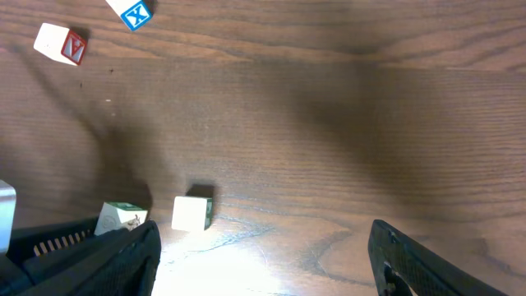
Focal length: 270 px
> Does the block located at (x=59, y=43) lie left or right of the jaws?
left
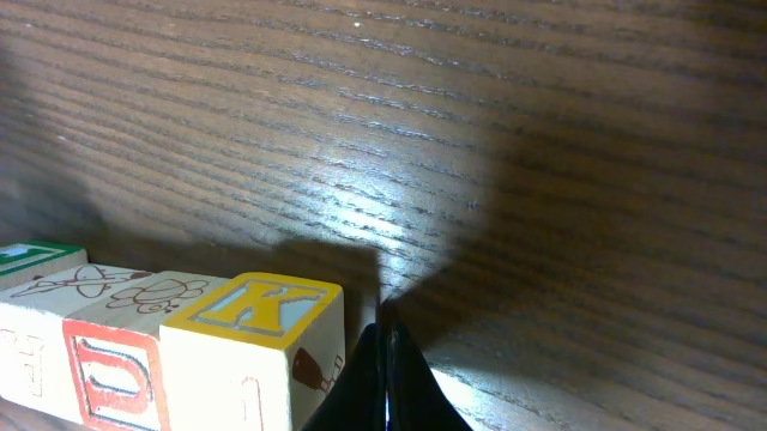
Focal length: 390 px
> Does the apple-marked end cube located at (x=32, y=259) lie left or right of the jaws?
left
